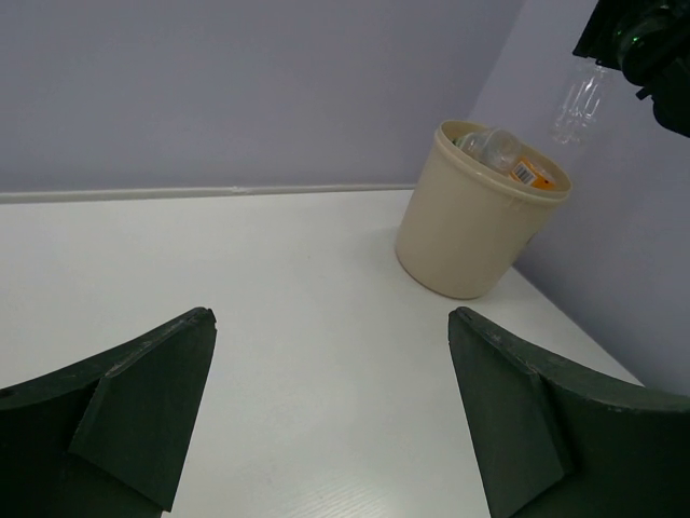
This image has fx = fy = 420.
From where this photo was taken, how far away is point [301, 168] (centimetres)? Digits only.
89.7
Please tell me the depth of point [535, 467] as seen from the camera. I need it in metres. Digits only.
0.086
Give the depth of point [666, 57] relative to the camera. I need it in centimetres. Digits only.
41.5
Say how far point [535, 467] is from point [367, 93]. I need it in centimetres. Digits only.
85.4
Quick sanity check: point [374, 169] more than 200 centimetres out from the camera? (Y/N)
N.
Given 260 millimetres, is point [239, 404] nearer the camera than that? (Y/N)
N.
